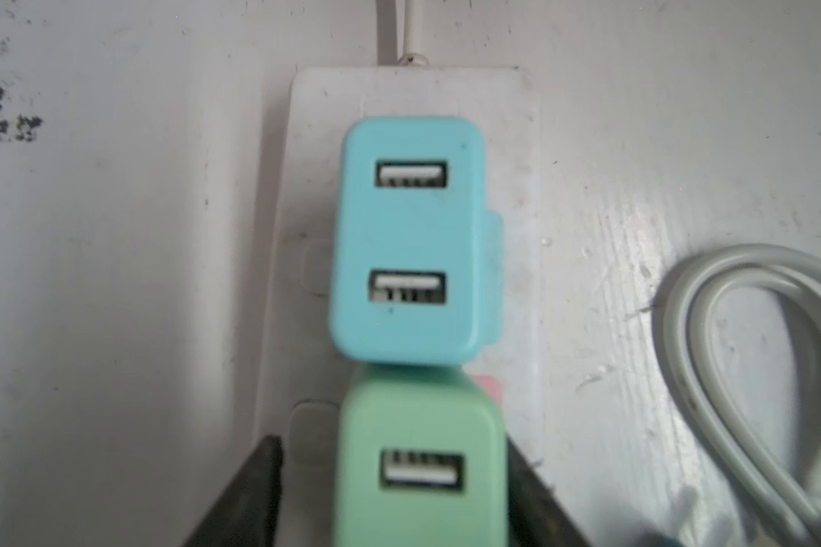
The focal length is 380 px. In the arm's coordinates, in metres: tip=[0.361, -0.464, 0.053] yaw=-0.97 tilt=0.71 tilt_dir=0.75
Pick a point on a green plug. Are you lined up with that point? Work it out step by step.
Green plug: at (419, 519)
Where the gripper would land if lowered straight down: (378, 453)
Gap right in the picture ≈ 0.011 m
Gap up in the picture ≈ 0.003 m
Picture right, in the arm's axes = (cos(yaw), sin(yaw)) = (cos(-0.97), sin(-0.97)) = (0.565, -0.825)
Picture up, in the arm's axes = (-sin(yaw), cos(yaw)) = (0.825, 0.565)
Move = gap right * picture right + gap up * picture up = 0.011 * (0.565, -0.825) + 0.003 * (0.825, 0.565) = (0.009, -0.007) m
New position = tip + move = (0.361, -0.464) + (0.009, -0.007) = (0.370, -0.471) m
Distance to move = sqrt(0.009^2 + (-0.007)^2) = 0.011 m
Lined up (within 0.02 m)? 0.011 < 0.02, so yes
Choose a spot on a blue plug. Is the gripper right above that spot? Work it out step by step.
Blue plug: at (408, 238)
Where the gripper would land if lowered straight down: (378, 453)
Gap right in the picture ≈ 0.010 m
Gap up in the picture ≈ 0.041 m
Picture right, in the arm's axes = (cos(yaw), sin(yaw)) = (cos(-0.97), sin(-0.97)) = (0.565, -0.825)
Picture up, in the arm's axes = (-sin(yaw), cos(yaw)) = (0.825, 0.565)
Move = gap right * picture right + gap up * picture up = 0.010 * (0.565, -0.825) + 0.041 * (0.825, 0.565) = (0.039, 0.015) m
New position = tip + move = (0.361, -0.464) + (0.039, 0.015) = (0.400, -0.449) m
Distance to move = sqrt(0.039^2 + 0.015^2) = 0.042 m
Lined up (within 0.02 m)? 0.042 >= 0.02, so no
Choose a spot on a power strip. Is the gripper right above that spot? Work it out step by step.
Power strip: at (520, 149)
Where the gripper would land if lowered straight down: (378, 453)
Gap right in the picture ≈ 0.041 m
Gap up in the picture ≈ 0.075 m
Picture right, in the arm's axes = (cos(yaw), sin(yaw)) = (cos(-0.97), sin(-0.97)) = (0.565, -0.825)
Picture up, in the arm's axes = (-sin(yaw), cos(yaw)) = (0.825, 0.565)
Move = gap right * picture right + gap up * picture up = 0.041 * (0.565, -0.825) + 0.075 * (0.825, 0.565) = (0.085, 0.009) m
New position = tip + move = (0.361, -0.464) + (0.085, 0.009) = (0.446, -0.455) m
Distance to move = sqrt(0.085^2 + 0.009^2) = 0.085 m
Lined up (within 0.02 m)? 0.085 >= 0.02, so no
